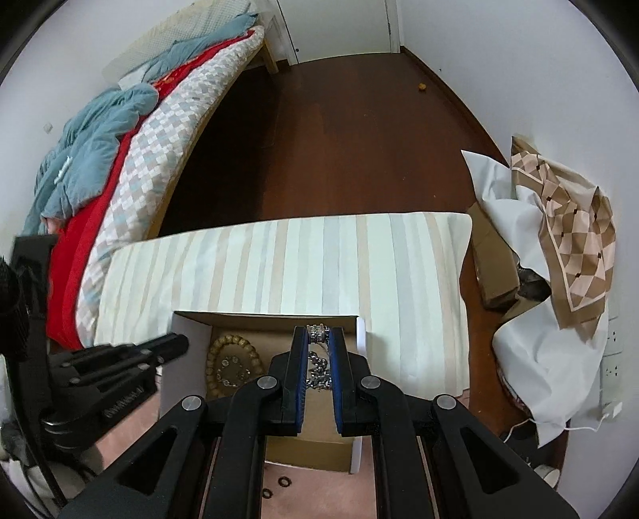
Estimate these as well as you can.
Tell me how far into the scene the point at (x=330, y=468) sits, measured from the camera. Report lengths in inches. About 5in.
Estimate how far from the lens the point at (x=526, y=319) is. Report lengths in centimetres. About 42cm.
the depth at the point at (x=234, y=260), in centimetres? About 29cm.
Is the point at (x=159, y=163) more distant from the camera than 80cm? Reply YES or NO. NO.
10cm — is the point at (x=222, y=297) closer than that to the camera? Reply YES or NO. NO.
